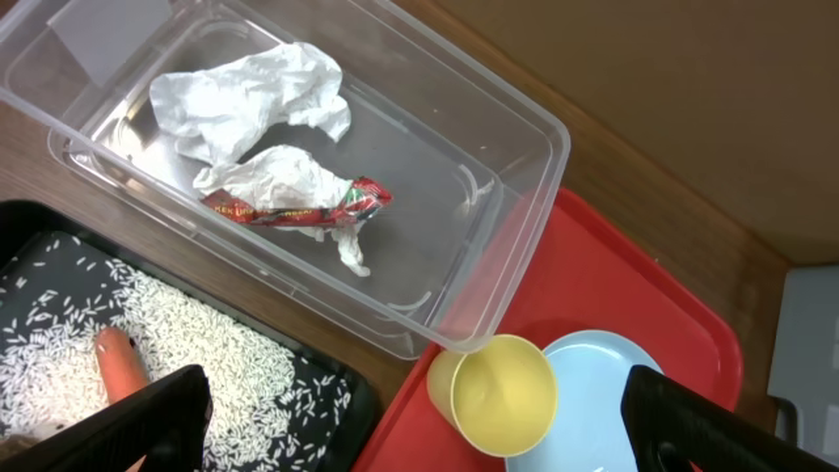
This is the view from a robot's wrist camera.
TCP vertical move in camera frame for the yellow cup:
down
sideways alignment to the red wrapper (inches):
left: 1.5
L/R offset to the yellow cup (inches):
right: 2.2
